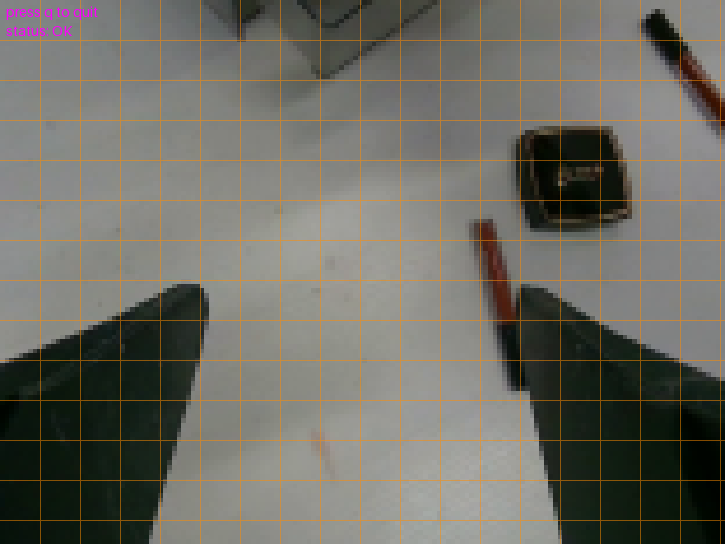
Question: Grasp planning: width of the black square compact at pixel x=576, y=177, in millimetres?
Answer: Around 71 millimeters

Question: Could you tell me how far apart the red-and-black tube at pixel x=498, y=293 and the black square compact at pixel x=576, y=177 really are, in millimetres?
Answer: Around 90 millimeters

